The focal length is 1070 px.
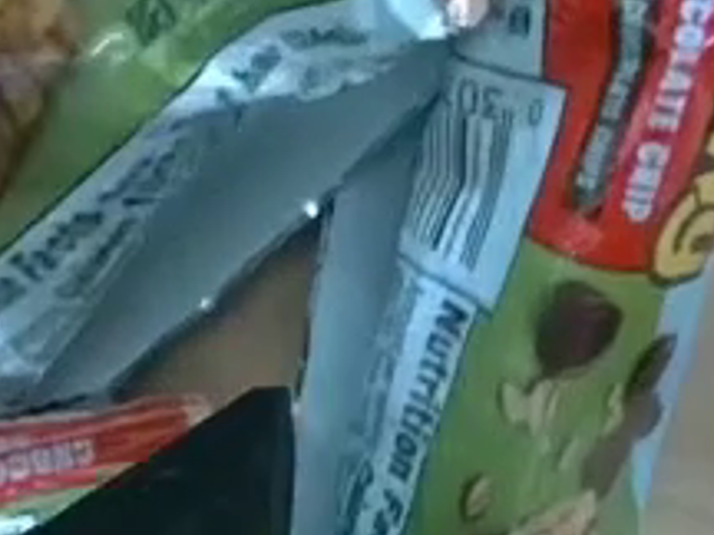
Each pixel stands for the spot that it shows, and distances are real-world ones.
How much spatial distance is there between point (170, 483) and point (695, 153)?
0.047 meters

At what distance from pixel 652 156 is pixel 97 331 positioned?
0.060 meters

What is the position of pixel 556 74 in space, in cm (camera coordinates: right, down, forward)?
(1.6, -1.5, 8.2)

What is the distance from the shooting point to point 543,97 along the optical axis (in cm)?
8.3

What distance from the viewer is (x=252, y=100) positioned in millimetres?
90

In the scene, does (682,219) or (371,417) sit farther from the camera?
(371,417)

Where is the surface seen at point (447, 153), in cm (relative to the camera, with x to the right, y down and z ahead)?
(0.8, -1.0, 9.4)

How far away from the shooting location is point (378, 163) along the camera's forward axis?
103mm

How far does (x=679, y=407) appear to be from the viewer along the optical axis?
0.358ft

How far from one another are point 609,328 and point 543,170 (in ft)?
0.045

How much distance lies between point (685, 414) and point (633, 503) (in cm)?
1.2

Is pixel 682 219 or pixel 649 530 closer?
pixel 682 219

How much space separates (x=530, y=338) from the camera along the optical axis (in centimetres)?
8.6

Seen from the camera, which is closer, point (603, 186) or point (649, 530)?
point (603, 186)

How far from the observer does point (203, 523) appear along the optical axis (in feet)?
0.254

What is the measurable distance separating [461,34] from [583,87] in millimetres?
13

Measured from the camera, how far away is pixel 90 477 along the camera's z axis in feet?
0.367

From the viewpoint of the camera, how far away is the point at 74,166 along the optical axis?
0.092 metres

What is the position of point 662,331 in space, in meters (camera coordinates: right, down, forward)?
(0.025, 0.005, 0.087)

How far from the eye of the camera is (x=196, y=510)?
7.8 centimetres
